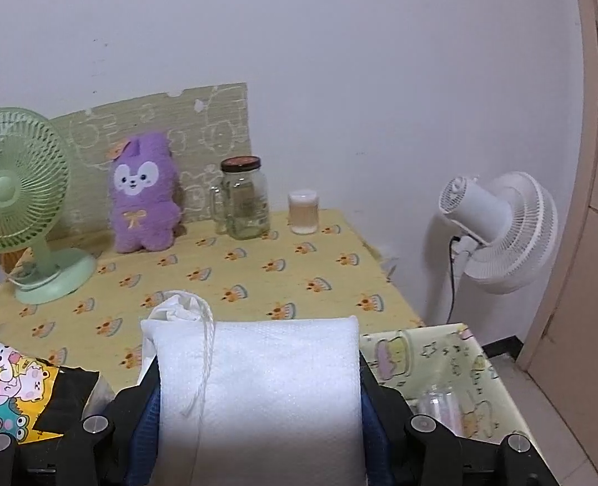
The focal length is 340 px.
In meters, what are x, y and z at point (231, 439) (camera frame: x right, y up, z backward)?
(-0.017, -0.053, -0.080)

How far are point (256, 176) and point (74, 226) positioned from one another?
428mm

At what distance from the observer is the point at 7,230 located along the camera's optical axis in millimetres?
353

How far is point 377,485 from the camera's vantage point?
6.7cm

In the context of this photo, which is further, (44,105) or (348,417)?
(44,105)

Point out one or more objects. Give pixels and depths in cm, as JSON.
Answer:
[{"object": "purple toy", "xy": [142, 203], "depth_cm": 55.8}, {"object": "tablecloth", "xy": [262, 277], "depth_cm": 50.2}]

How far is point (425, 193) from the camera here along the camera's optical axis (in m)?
0.802

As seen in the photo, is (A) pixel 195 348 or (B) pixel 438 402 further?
(B) pixel 438 402

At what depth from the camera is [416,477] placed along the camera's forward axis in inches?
2.32

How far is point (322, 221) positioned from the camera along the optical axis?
2.238ft

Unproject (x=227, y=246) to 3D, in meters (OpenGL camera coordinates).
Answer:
(-0.126, -0.005, -0.600)

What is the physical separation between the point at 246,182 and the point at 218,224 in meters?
0.145

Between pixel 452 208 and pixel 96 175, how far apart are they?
2.411 ft

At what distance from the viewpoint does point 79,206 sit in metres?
0.625

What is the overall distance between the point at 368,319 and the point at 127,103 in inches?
22.73

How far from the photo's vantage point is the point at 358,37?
2.009 ft

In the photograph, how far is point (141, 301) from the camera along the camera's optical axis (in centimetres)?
45.1
